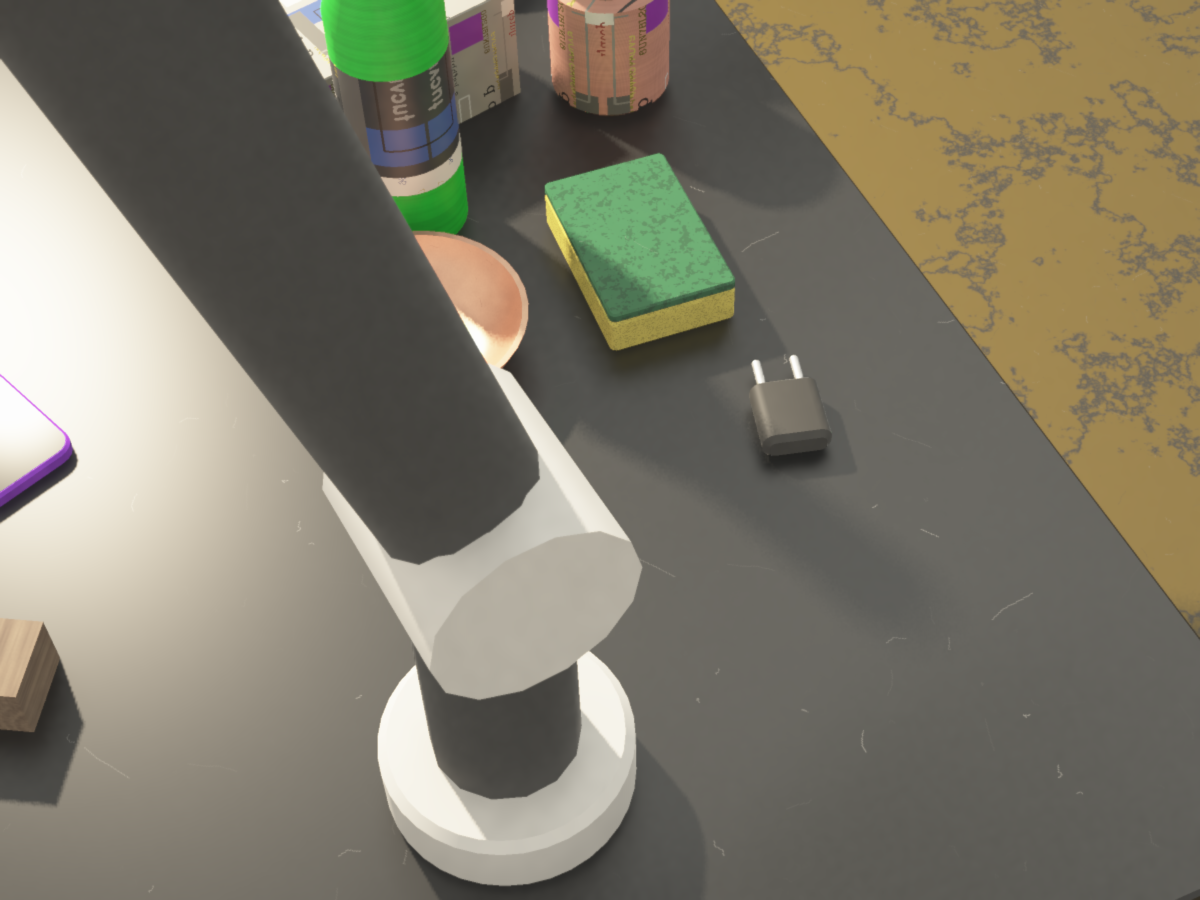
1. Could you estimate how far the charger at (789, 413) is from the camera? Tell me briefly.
Somewhere near 87.3 centimetres.
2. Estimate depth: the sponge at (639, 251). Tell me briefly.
Maybe 92.7 centimetres.
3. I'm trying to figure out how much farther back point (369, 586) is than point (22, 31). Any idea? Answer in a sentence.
It's 44.8 centimetres farther away.
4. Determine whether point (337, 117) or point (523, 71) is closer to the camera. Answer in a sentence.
Point (337, 117) is closest.
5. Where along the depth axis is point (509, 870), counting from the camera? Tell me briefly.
Roughly 72.6 centimetres from the viewpoint.
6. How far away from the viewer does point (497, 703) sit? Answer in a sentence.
It's about 67.0 centimetres away.
